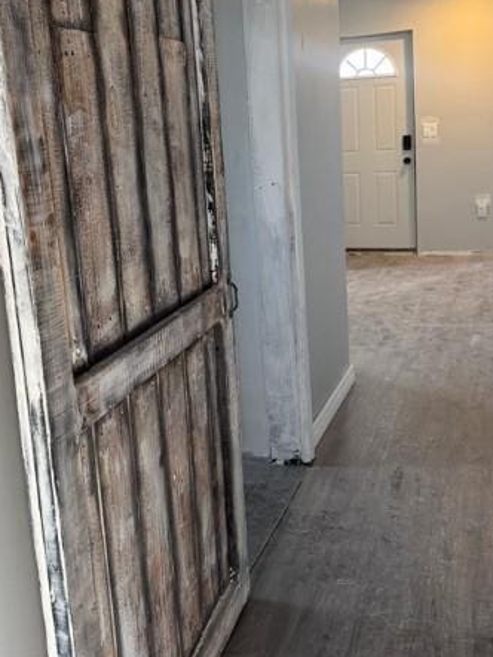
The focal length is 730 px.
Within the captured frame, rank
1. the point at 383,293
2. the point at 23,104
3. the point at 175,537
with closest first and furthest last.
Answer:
1. the point at 23,104
2. the point at 175,537
3. the point at 383,293

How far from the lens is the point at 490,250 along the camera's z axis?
680cm

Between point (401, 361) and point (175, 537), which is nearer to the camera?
point (175, 537)

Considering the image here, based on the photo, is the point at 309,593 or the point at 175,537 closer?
the point at 175,537

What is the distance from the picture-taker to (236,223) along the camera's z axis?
2960 millimetres

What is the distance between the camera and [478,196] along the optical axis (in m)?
6.71

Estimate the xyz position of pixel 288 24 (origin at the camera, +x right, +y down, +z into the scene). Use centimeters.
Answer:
(16, -115, 264)

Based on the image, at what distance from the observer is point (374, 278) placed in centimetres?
622

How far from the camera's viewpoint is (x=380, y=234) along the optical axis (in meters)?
7.25

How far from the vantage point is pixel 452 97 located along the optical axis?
21.5 ft

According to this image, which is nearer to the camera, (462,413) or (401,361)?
(462,413)

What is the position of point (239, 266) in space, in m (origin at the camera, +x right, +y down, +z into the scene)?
(-0.03, -0.26, 3.00)

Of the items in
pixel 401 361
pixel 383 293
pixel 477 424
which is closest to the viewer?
pixel 477 424

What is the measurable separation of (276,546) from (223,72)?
5.82ft

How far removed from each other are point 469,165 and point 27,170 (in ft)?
20.2

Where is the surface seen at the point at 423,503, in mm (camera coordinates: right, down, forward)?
(639, 619, 2693)

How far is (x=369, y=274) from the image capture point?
21.0 feet

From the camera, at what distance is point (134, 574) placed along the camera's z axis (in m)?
1.55

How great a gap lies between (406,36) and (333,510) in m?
5.34

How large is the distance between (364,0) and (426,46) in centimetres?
76

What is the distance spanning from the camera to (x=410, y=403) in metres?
3.56

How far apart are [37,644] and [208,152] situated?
1140 mm

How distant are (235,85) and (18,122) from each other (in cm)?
183
